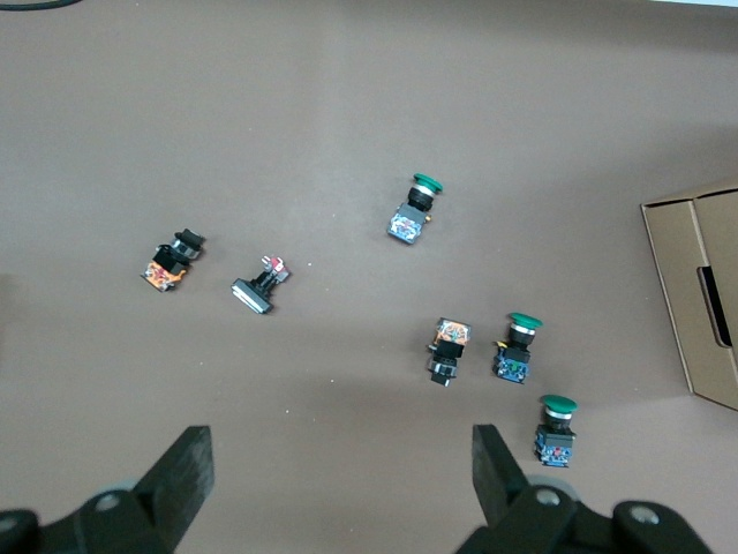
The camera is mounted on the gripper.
Input: I need to know if the point at (188, 268) is closer than 140 centimeters to the camera. Write 1 for yes and 0 for no.
Output: 1
Input: Work out how far the point at (269, 146) is from the point at (632, 177). No need to be exact.
Output: 44 centimeters
Input: What's the depth to the point at (607, 279)? No need to be exact.
Output: 54 centimeters
